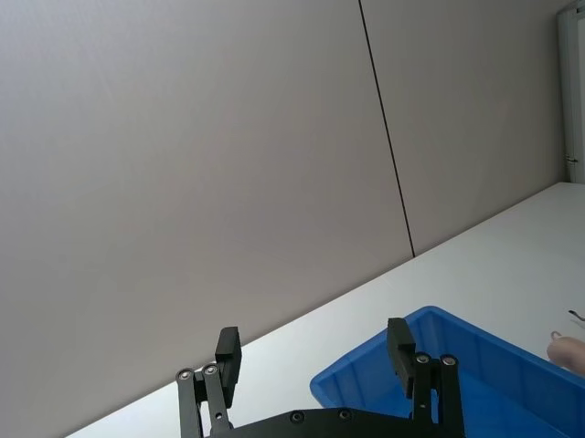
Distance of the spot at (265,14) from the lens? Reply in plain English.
In camera coordinates, the spot at (265,14) has a depth of 0.51 m.
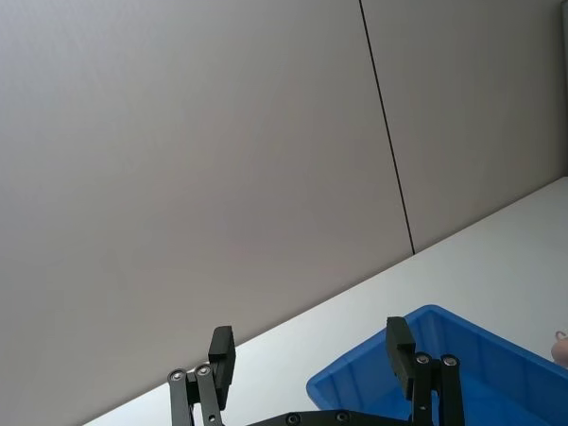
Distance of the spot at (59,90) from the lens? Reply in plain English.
In camera coordinates, the spot at (59,90) has a depth of 0.43 m.
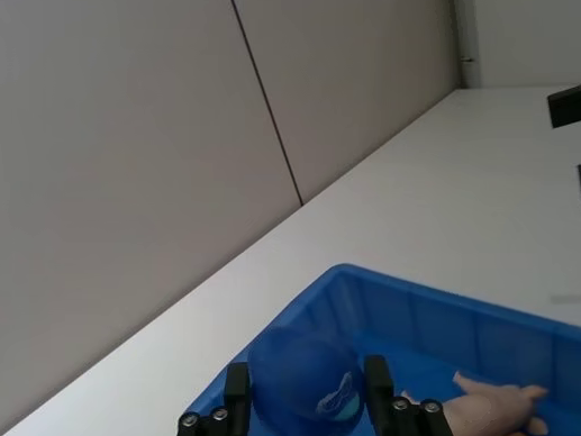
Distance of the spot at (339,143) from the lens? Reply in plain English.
In camera coordinates, the spot at (339,143) has a depth of 0.65 m.
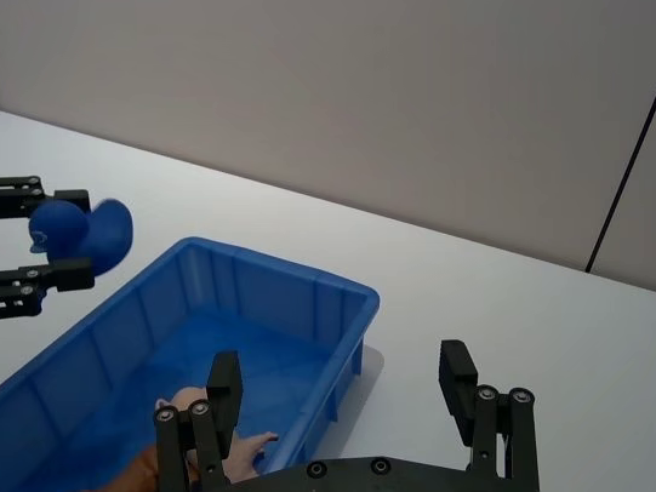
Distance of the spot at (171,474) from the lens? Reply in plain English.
In camera coordinates, the spot at (171,474) has a depth of 0.13 m.
